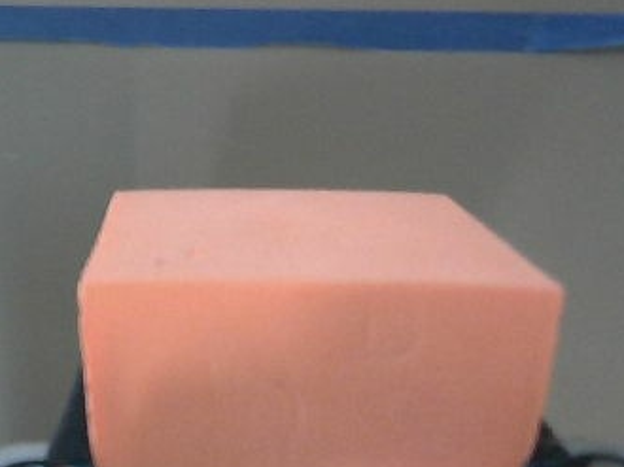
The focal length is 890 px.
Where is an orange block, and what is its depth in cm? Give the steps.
Location: (316, 365)
Edges: (87, 413), (541, 413)
Apparent size = 541 − 87 = 454 px
Actual size ≈ 5.9 cm
Depth = focal length × actual size ÷ apparent size = 890 × 5.9 ÷ 454 = 11.6 cm
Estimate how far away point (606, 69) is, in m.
0.22
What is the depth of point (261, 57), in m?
0.23
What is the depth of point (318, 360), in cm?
11.4
